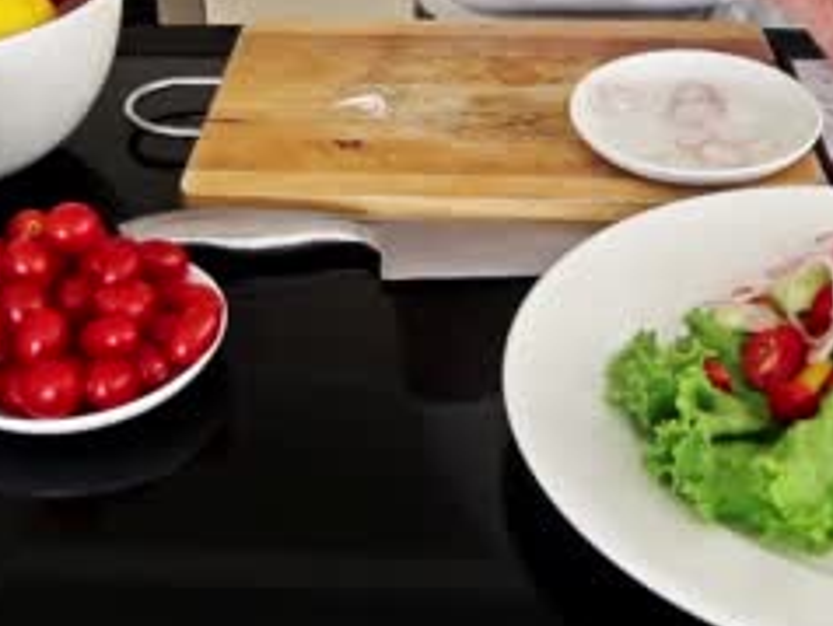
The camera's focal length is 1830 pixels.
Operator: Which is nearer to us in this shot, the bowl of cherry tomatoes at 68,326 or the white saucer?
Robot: The bowl of cherry tomatoes is nearer the lens.
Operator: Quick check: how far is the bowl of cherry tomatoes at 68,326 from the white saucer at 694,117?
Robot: I'd say 40 centimeters.
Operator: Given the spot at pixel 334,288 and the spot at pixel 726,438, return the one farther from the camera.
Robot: Looks like the spot at pixel 334,288.
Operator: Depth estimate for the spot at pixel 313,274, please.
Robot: It's roughly 95 centimeters from the lens.
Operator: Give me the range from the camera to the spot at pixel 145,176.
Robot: Roughly 105 centimeters.
